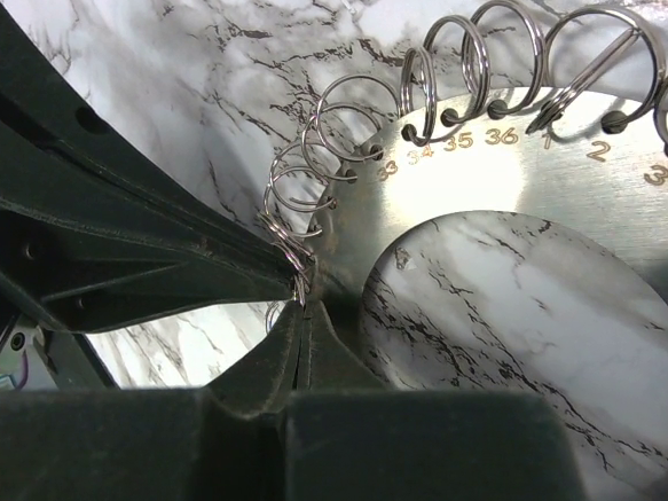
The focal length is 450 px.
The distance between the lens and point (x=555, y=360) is 11 cm.
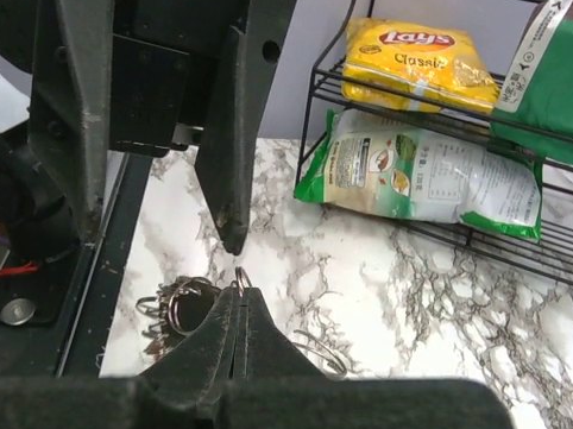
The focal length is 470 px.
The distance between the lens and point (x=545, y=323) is 48 cm.
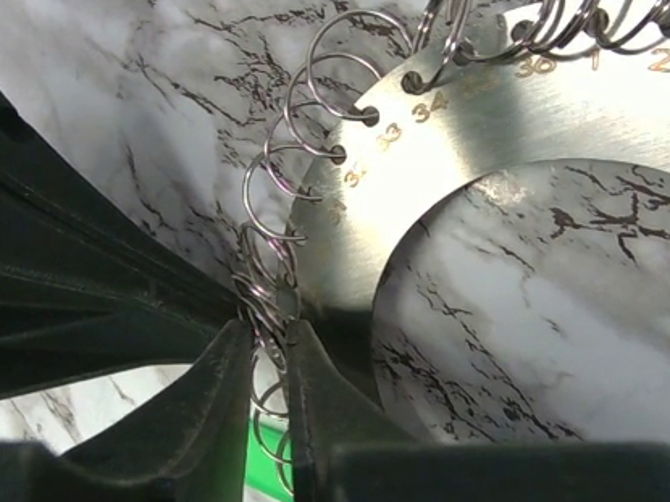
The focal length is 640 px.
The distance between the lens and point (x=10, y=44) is 22 cm.
